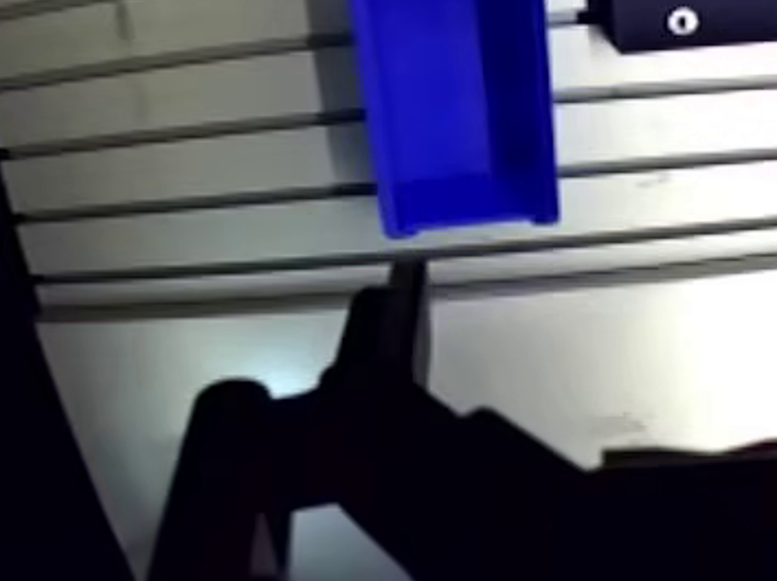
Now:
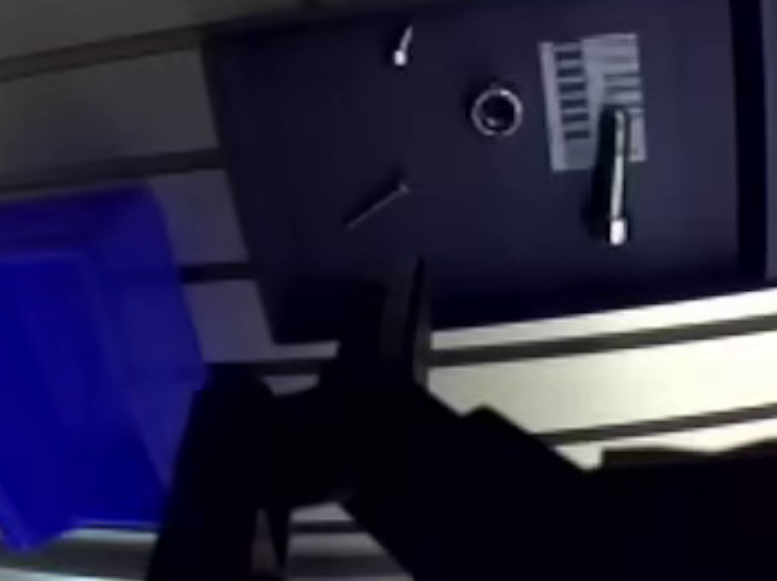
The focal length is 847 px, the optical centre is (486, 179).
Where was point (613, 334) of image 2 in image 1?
out of view
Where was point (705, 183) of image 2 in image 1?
out of view
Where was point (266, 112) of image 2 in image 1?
out of view
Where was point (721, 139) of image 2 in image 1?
out of view
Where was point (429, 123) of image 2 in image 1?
out of view
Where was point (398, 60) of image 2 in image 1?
out of view
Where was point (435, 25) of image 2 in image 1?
out of view
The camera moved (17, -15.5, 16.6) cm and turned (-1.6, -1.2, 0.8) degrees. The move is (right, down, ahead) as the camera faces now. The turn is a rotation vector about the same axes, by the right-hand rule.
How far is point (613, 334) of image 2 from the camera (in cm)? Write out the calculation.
In image 1: out of view, so can't triangulate
Depth by eye ≈ 36.1 cm
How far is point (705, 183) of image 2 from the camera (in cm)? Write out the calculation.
In image 1: out of view, so can't triangulate
Depth by eye ≈ 32.2 cm
